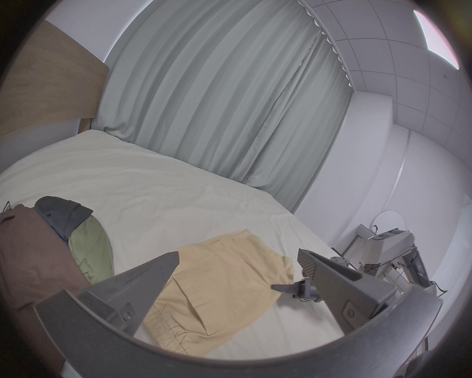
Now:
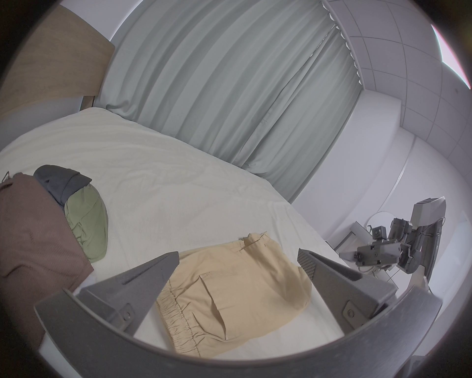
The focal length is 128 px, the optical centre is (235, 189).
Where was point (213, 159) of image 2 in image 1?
[213, 176]
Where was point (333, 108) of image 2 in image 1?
[327, 114]
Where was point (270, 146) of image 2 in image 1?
[268, 158]
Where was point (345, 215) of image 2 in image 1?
[349, 219]
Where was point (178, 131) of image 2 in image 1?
[177, 150]
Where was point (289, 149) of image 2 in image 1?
[287, 159]
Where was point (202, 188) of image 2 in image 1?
[204, 210]
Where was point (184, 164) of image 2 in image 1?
[184, 185]
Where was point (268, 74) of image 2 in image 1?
[261, 88]
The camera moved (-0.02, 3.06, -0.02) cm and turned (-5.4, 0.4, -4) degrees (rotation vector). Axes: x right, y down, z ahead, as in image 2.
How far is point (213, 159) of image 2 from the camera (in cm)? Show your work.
Same point in image 1: (213, 176)
Lens distortion: small
Corrected for the turn = (213, 176) rotated by (5.4, -0.4, 4) degrees = (213, 162)
Shift in y = 162 - 159 = 3 px, too small to triangulate
Depth by eye ~ 108.5 cm
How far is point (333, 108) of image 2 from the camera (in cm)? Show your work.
Same point in image 1: (327, 114)
Lens distortion: too large to triangulate
Depth by eye ~ 134.5 cm
